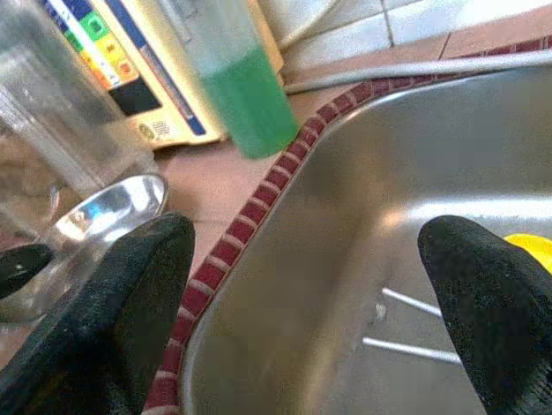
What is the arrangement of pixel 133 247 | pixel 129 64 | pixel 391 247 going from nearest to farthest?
pixel 133 247 < pixel 129 64 < pixel 391 247

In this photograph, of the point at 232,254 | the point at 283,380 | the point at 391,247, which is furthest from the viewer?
the point at 391,247

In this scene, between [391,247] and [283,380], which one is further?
[391,247]

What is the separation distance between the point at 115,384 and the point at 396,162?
32.2cm

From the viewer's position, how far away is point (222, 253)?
9.46 inches

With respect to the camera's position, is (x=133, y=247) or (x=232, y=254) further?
(x=232, y=254)

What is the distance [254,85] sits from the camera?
0.905ft

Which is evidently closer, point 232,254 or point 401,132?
point 232,254

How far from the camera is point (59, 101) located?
33.2 centimetres

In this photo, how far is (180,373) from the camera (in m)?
0.190

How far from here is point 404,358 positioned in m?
0.285

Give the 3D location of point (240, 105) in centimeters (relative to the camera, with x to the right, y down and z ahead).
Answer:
(-2.9, -8.1, 28.2)

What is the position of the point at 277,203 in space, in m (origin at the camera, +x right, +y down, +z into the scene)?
(0.001, -0.003, 0.276)

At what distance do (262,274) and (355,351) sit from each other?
11.8 centimetres

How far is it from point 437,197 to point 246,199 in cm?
19.6

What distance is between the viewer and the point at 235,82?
271mm

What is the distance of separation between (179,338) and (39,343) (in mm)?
160

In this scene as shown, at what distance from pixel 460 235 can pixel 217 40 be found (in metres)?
0.229

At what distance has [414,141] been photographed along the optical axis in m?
0.326

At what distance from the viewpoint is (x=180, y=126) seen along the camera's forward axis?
34.2 cm

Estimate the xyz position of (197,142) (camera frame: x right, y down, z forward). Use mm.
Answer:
(-78, -64, 349)

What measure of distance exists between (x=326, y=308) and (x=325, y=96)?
0.204m

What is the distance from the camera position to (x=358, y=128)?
32.8 cm
